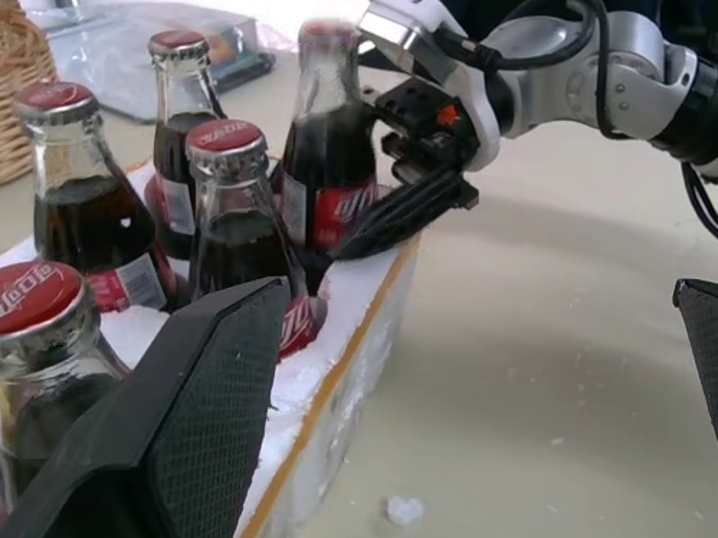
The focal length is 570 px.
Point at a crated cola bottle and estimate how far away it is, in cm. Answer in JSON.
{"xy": [94, 226], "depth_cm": 23.8}
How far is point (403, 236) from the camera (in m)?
0.293
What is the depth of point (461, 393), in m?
0.343
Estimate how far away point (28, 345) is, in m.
0.131
